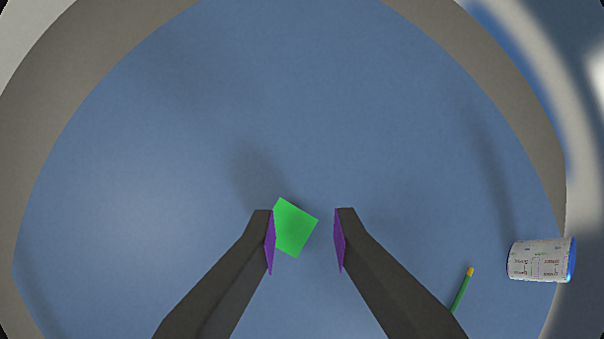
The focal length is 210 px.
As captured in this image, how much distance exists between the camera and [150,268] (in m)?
0.142

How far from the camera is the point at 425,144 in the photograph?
0.216m

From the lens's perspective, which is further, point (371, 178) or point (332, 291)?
point (371, 178)

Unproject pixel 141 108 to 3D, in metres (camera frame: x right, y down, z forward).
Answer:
(-0.170, -0.064, 0.173)

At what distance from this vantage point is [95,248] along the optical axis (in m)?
0.131

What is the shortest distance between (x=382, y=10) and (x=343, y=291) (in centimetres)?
41.1

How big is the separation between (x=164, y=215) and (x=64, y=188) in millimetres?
160

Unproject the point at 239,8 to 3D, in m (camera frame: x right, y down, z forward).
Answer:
(-0.087, -0.223, 0.225)

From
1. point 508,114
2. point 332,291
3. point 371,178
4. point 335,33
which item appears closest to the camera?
point 332,291

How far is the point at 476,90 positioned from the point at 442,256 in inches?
11.76

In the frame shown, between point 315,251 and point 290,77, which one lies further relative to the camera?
point 290,77

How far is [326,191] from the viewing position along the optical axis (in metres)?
0.184

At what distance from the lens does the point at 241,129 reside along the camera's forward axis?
0.608 ft

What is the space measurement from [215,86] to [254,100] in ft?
0.147

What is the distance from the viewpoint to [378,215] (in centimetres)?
18.7

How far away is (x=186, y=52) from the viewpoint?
0.645 feet

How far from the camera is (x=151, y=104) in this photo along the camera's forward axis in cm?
17.6

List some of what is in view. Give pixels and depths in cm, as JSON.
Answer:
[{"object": "pen", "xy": [461, 290], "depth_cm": 17.5}, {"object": "cube", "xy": [291, 227], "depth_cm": 14.2}]
